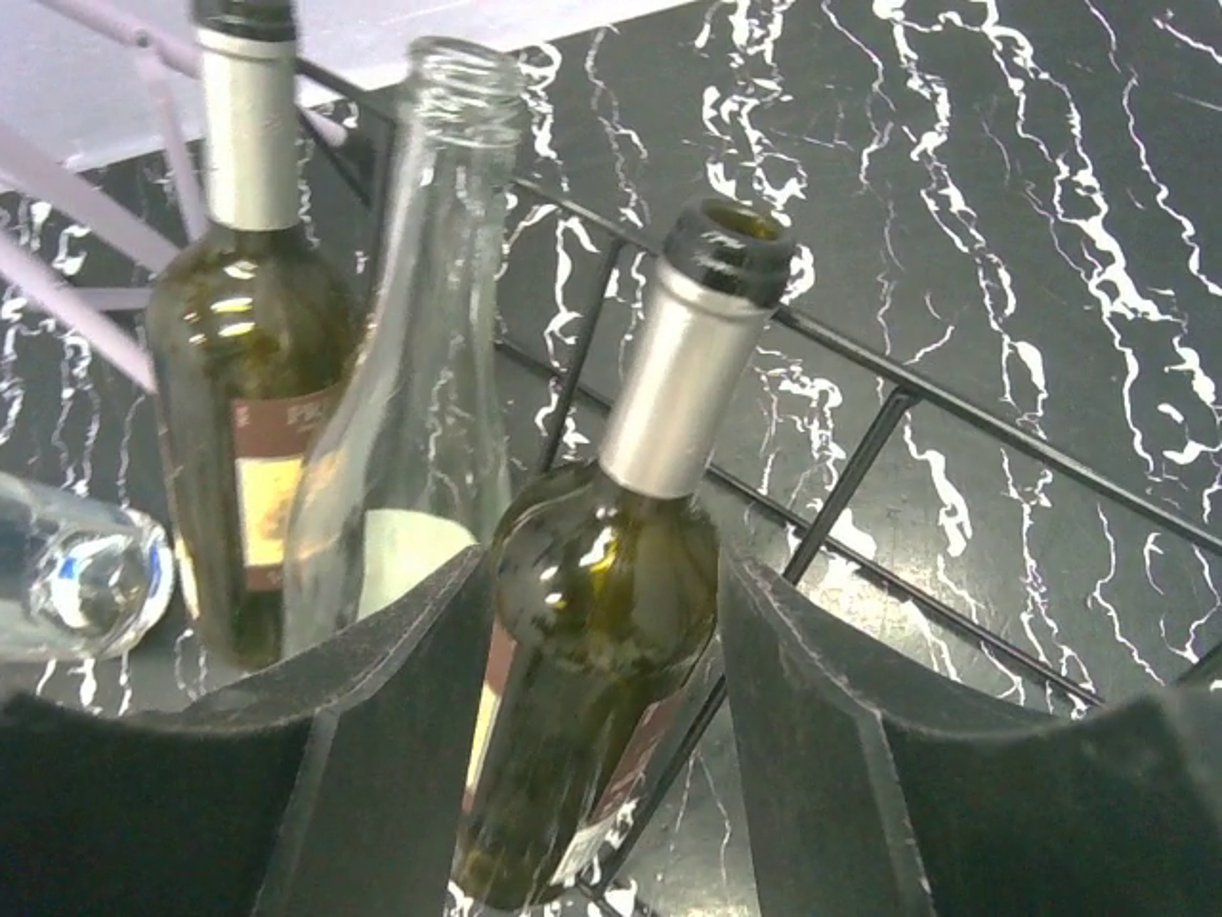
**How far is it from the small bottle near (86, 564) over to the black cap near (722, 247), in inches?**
14.6 in.

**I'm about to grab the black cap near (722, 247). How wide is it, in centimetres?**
2.6 cm.

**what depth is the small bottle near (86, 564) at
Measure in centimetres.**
37.1 cm.

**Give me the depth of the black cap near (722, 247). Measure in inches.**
6.1 in.

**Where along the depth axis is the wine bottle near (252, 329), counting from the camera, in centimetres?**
25.3 cm.

